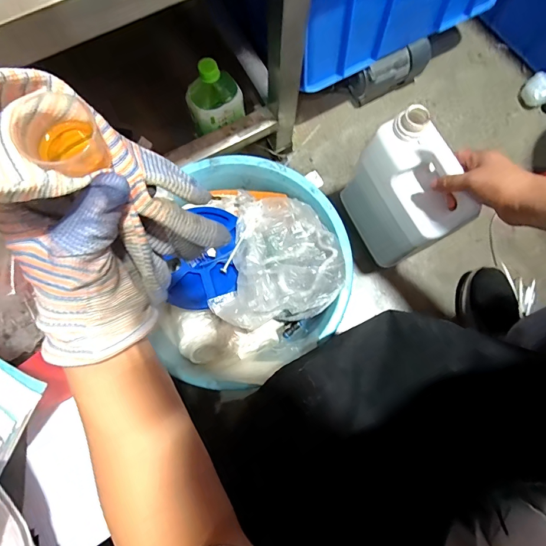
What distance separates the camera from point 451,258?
2.214 ft

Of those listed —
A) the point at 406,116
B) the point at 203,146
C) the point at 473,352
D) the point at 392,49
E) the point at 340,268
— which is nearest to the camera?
the point at 473,352

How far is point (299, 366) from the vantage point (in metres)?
0.416

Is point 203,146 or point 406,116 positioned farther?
point 203,146

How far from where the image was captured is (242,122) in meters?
0.600

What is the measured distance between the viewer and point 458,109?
2.470 ft

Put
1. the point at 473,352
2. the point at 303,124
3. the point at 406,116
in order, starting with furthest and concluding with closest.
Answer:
the point at 303,124
the point at 406,116
the point at 473,352

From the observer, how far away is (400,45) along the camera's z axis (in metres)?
0.655

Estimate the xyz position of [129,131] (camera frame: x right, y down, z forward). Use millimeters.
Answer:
(-306, -303, 728)

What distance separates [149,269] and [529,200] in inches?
14.84

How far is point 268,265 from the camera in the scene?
53.0 centimetres

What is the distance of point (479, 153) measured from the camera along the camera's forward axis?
406 mm

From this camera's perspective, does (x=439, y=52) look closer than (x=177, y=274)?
No

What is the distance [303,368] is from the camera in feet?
1.347

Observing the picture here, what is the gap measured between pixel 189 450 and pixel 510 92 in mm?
939

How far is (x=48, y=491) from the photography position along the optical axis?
0.417 meters

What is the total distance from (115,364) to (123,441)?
0.053 m

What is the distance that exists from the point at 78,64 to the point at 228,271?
507 millimetres

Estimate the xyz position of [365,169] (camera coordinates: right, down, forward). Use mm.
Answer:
(143, -160, 527)

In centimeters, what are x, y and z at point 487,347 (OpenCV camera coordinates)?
(23.1, 8.0, 37.3)

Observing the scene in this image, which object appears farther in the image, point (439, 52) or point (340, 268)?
point (439, 52)

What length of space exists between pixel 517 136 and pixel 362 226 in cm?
42.6

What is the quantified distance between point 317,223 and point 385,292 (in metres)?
0.230
